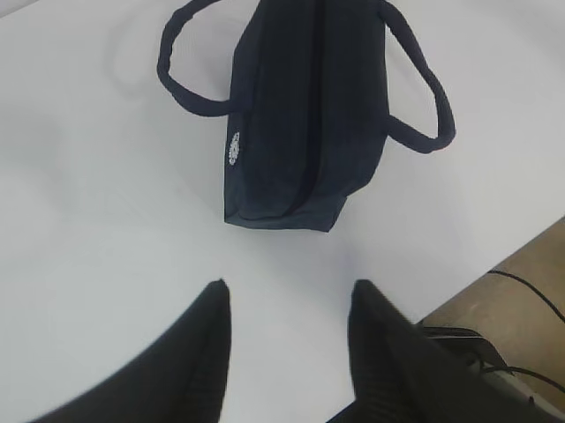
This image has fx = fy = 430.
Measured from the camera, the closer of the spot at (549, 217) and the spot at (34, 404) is the spot at (34, 404).
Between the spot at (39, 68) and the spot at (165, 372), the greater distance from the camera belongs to the spot at (39, 68).
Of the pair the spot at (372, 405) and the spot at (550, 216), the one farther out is the spot at (550, 216).
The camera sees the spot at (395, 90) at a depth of 575mm.
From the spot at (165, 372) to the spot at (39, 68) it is 589mm.
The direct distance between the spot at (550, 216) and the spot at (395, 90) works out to 250mm.
